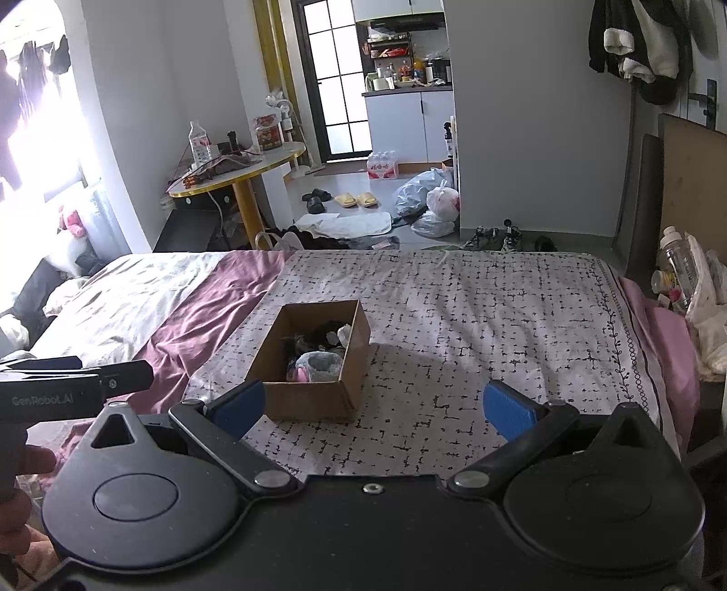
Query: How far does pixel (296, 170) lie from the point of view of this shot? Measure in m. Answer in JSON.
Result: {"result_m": 3.20}
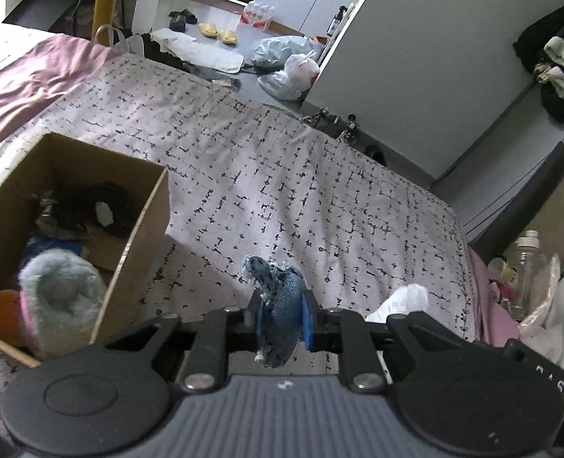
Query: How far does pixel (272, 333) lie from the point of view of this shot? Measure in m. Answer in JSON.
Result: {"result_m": 0.14}
